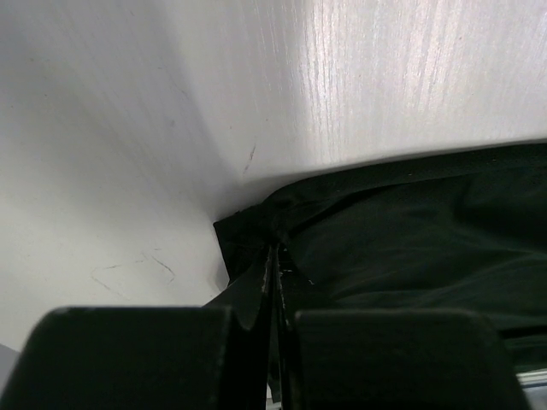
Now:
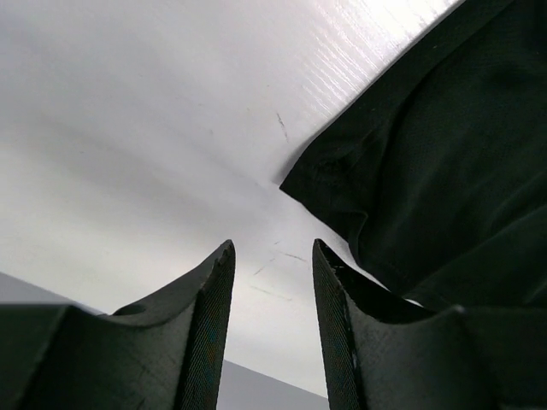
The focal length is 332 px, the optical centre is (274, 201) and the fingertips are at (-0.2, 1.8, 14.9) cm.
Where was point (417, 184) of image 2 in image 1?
[316, 249]
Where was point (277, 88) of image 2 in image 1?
[273, 126]
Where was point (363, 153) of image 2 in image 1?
[299, 208]
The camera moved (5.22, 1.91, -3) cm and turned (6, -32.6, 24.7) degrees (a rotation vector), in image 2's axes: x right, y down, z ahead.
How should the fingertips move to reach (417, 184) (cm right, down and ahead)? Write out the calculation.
In image 1: (316, 249)
Lens distortion: small
Without the rotation = (316, 249) rotated by (-6, 32.6, -24.7) degrees = (582, 226)
Disparity in x = 582 - 417 = 165 px
Pixels from centre = 582 - 274 = 308 px
Depth = (focal length * move right - pixels from centre * move ahead) / disparity = (332 * 5.22 - 308 * (-3)) / 165 = (1733.04 - (-924)) / 165 = 2657.04 / 165 = 16.1 cm
Right of the camera = (x - centre x) * depth / focal length = (417 - 274) * 16.1 / 332 = 6.9 cm
Down from the camera = (y - centre y) * depth / focal length = (184 - 201) * 16.1 / 332 = -0.8 cm
Offset = (right, down, depth) - fingertips = (6.9, -0.8, 16.1) - (-0.2, 1.8, 14.9) = (7.1, -2.6, 1.2) cm
Would closing now pinch that exact spot? no
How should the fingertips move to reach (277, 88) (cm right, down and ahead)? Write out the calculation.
In image 1: (273, 126)
Lens distortion: small
Without the rotation = (273, 126) rotated by (-6, 32.6, -24.7) degrees = (445, 117)
Disparity in x = 445 - 277 = 168 px
Pixels from centre = 445 - 274 = 171 px
Depth = (focal length * move right - pixels from centre * move ahead) / disparity = (332 * 5.22 - 171 * (-3)) / 168 = (1733.04 - (-513)) / 168 = 2246.04 / 168 = 13.4 cm
Right of the camera = (x - centre x) * depth / focal length = (277 - 274) * 13.4 / 332 = 0.1 cm
Down from the camera = (y - centre y) * depth / focal length = (88 - 201) * 13.4 / 332 = -4.6 cm
Offset = (right, down, depth) - fingertips = (0.1, -4.6, 13.4) - (-0.2, 1.8, 14.9) = (0.3, -6.4, -1.5) cm
Would closing now pinch that exact spot? no
